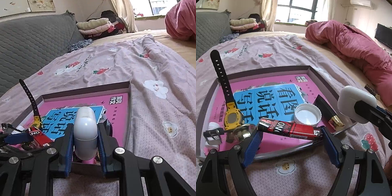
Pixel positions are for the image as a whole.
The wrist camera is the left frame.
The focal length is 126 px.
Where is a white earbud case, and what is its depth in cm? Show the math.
Pixel: (84, 121)
Edge pixels: (73, 133), (97, 133)
Apparent span = 97 - 73 = 24 px
True span ≈ 2.1 cm
Distance from the camera = focal length × true span / apparent span = 126 × 2.1 / 24 = 11.0 cm
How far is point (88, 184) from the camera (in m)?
0.149
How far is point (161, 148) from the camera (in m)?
0.152
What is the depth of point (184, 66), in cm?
35.1
